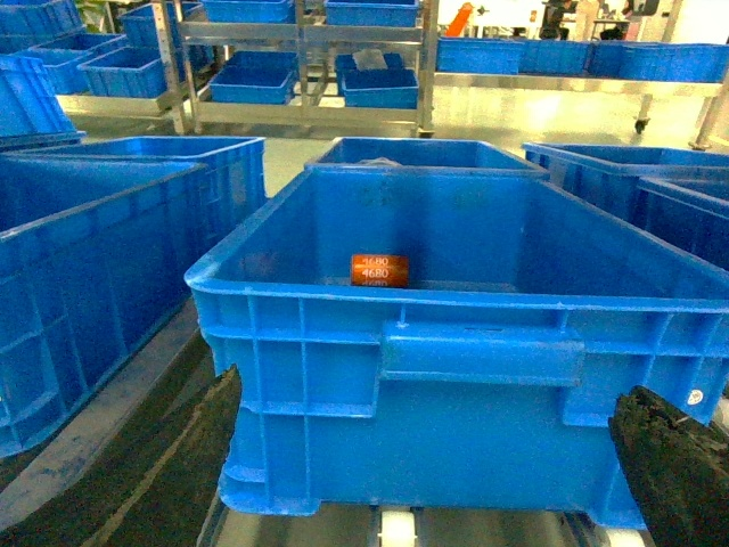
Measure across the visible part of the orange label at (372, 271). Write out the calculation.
Actual size ≈ 7.6 cm
Opposite edges: (351, 271), (408, 271)
Apparent size = 408 - 351 = 57 px
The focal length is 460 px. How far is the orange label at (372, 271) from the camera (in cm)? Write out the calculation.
Distance = focal length * actual size / apparent size = 460 * 7.6 / 57 = 61.3 cm
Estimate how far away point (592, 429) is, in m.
0.272
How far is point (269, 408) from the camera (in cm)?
26.4
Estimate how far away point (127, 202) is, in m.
0.458
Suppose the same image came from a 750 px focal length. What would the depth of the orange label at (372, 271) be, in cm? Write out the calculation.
Distance = focal length * actual size / apparent size = 750 * 7.6 / 57 = 100.0 cm
